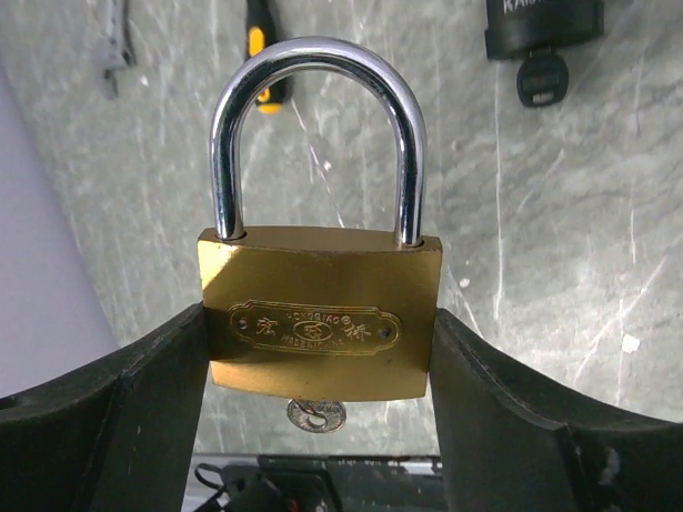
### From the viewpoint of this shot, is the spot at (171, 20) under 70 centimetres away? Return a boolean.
true

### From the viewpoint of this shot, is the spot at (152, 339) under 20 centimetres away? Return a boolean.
true

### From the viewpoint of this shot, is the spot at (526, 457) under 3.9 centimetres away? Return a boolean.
false

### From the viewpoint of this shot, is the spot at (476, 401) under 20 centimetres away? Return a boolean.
true

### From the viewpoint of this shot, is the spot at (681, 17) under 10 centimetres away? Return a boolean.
false

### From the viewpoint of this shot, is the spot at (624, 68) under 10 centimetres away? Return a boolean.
false

